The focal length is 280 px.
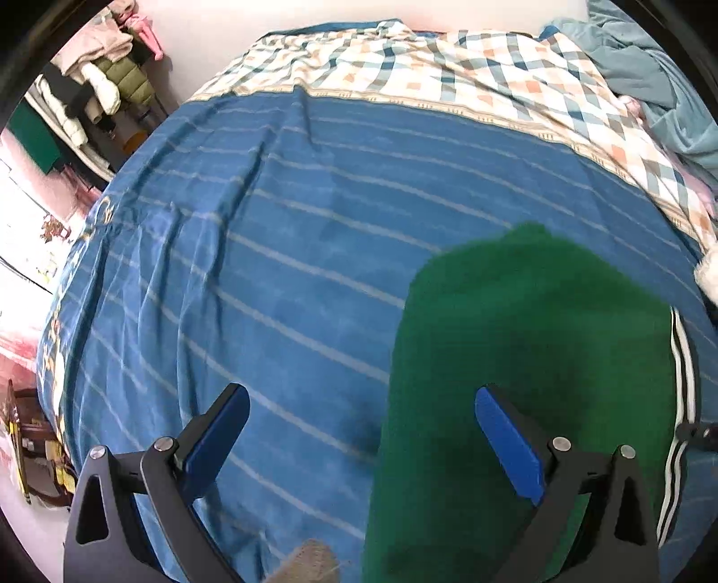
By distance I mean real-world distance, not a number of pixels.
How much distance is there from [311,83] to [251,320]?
0.503 meters

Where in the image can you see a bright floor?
(27, 224)

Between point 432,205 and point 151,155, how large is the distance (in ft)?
1.877

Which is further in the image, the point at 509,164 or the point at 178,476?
the point at 509,164

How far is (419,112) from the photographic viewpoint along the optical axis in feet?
1.153

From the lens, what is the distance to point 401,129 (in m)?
0.339

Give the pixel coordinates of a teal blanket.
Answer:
(651, 67)

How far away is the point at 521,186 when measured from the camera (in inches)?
11.03

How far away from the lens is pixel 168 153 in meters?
0.389

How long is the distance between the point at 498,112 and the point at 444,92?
0.103 meters

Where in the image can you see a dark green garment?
(516,314)

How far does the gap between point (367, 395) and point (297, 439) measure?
76 mm

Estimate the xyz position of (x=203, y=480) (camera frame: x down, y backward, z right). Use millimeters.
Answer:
(55, -63, -50)

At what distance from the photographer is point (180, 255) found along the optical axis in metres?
0.309

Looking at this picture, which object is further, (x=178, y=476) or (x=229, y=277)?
(x=229, y=277)

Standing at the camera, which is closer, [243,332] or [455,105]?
[243,332]

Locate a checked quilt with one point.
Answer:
(449, 67)

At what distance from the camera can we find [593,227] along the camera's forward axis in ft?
0.783

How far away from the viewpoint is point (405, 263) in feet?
0.867

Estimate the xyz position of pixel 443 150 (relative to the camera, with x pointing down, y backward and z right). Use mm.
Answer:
(-208, -320, 110)

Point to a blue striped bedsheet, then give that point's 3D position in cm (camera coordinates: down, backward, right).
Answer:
[269,224], at (-9.5, -30.8, -11.0)

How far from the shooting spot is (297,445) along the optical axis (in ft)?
0.710
